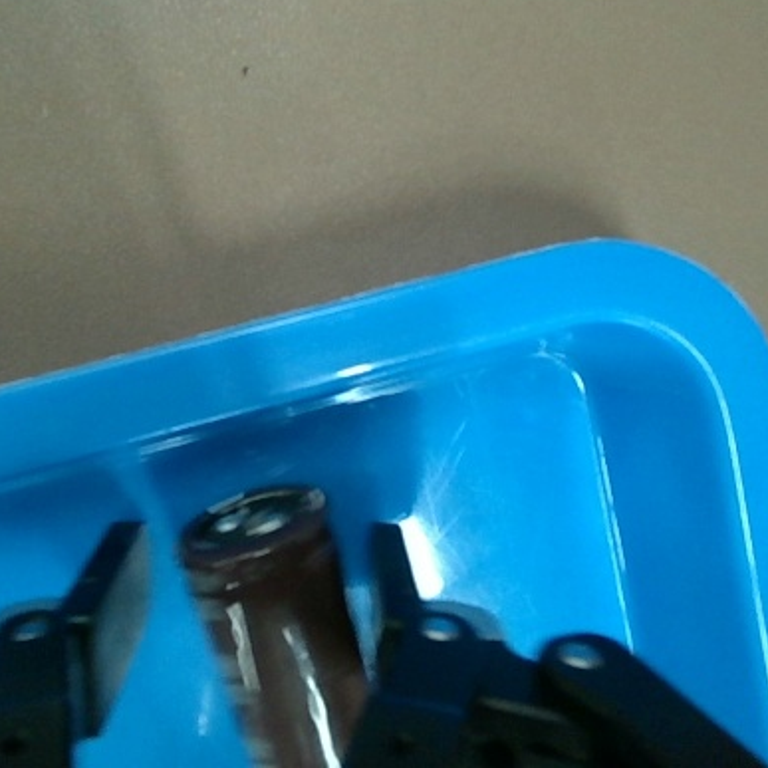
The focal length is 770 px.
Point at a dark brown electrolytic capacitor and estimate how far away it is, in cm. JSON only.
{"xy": [272, 600], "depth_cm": 12.6}
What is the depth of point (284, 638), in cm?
12.6
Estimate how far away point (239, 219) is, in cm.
15.4
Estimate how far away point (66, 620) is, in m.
0.120
